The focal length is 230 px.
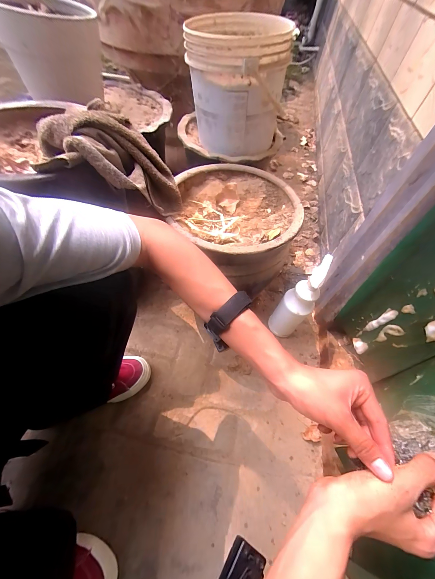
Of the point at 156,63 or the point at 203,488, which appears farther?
the point at 156,63

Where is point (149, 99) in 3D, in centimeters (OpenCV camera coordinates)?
(-20.3, -57.4, 74.9)

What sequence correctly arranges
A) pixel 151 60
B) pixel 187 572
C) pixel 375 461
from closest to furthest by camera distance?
pixel 375 461 < pixel 187 572 < pixel 151 60

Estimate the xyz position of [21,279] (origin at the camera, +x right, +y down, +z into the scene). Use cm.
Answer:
(-16.8, -0.8, 20.9)

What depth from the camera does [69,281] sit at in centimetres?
24.3

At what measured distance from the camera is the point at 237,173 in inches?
25.65

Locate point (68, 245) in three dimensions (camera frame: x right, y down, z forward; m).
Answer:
(-0.133, -0.039, 0.219)

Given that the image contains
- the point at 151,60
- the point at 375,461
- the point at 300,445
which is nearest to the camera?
the point at 375,461

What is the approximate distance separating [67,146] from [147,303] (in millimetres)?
481

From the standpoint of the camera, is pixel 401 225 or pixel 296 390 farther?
pixel 401 225

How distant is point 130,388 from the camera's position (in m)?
0.582

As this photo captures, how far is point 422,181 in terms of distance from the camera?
1.330ft

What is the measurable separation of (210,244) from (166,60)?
65.0 cm

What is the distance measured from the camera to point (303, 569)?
184mm

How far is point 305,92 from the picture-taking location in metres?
1.792

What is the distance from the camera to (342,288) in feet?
2.060

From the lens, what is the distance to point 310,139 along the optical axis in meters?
1.441

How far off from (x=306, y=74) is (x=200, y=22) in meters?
2.110

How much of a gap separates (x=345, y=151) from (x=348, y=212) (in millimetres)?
325

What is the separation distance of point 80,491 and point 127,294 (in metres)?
0.508

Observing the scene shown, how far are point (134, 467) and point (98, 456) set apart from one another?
0.279ft

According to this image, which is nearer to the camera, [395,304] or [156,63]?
[395,304]

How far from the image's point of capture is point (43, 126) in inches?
15.27
